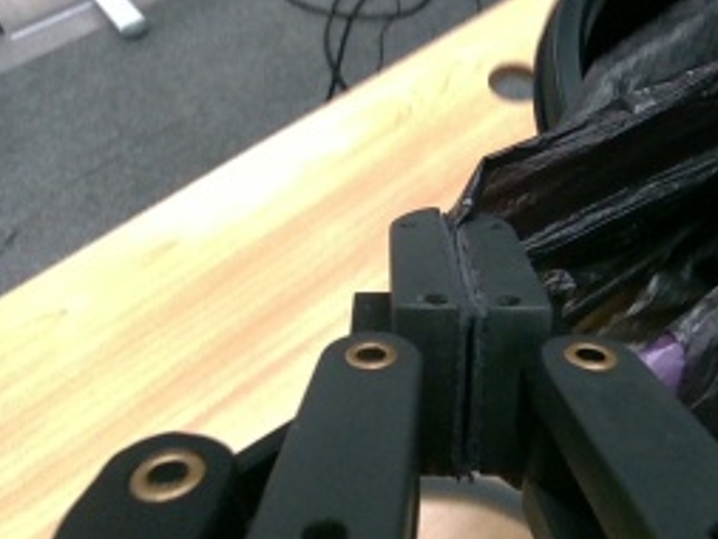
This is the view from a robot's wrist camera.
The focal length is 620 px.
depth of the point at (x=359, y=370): 0.08 m.
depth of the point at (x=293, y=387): 0.41 m.
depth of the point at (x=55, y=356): 0.43 m.
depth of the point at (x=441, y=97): 0.53 m.
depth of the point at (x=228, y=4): 1.61 m.
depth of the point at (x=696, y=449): 0.06 m.
